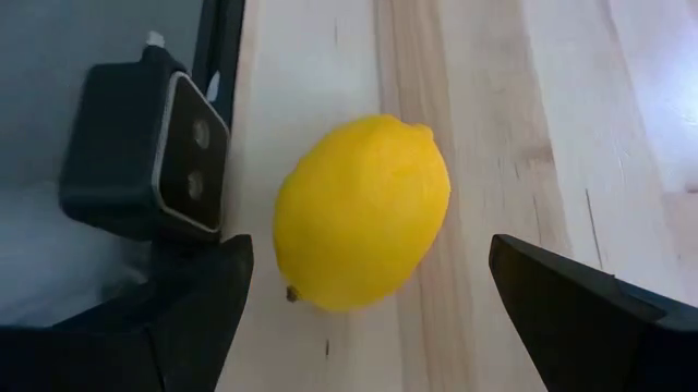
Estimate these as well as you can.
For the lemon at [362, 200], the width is 4.5 cm.
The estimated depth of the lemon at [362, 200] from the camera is 9.4 cm.
